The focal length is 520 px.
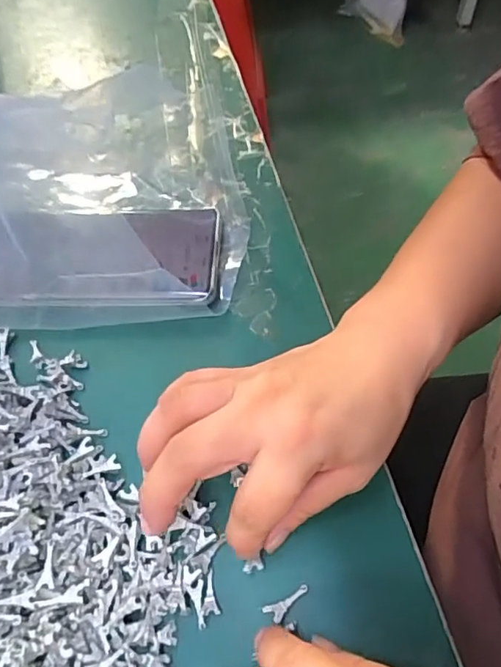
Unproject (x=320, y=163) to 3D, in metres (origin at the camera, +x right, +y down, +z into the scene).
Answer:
(0.199, -0.453, 1.421)

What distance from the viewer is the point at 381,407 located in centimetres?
21.8

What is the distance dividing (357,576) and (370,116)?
1.567 m

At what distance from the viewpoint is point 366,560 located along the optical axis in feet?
0.789

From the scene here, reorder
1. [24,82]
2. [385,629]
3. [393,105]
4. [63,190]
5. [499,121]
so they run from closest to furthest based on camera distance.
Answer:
[385,629]
[499,121]
[63,190]
[24,82]
[393,105]

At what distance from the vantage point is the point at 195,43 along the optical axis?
1.519ft

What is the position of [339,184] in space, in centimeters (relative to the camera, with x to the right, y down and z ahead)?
(24.6, -39.1, 138.5)

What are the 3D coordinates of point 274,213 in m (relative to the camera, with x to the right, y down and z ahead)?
(0.019, -0.080, 0.359)

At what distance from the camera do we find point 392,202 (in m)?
1.391

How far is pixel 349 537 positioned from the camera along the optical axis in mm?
246

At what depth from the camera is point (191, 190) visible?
0.371 metres

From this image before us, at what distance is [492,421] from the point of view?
0.230 meters

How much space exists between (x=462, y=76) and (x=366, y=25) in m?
0.365

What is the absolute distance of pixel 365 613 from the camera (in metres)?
0.228

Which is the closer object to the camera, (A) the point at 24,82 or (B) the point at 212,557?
(B) the point at 212,557

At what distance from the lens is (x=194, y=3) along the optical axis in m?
0.499

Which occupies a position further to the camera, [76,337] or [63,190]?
[63,190]

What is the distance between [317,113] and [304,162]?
0.237 meters

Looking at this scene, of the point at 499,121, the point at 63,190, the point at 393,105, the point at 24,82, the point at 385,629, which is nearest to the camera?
the point at 385,629

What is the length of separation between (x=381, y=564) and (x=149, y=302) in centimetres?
19.4

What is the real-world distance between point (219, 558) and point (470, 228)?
229 millimetres

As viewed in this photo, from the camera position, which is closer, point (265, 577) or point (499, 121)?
point (265, 577)

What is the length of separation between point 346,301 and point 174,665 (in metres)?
1.038
